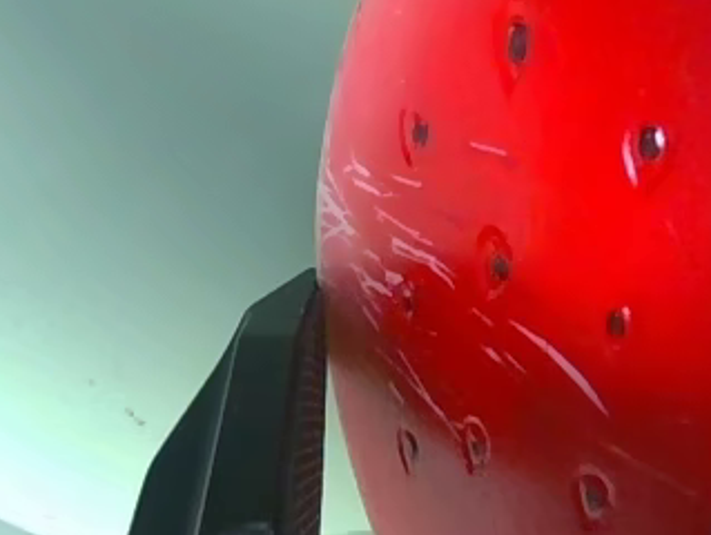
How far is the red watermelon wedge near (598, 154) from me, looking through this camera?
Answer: 7.9cm
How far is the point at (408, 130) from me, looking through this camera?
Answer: 10.2cm
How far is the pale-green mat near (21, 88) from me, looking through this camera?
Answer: 15.3cm
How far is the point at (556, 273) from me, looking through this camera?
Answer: 8.6cm
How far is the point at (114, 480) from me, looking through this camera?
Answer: 17.9cm
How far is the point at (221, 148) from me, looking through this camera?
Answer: 15.8cm
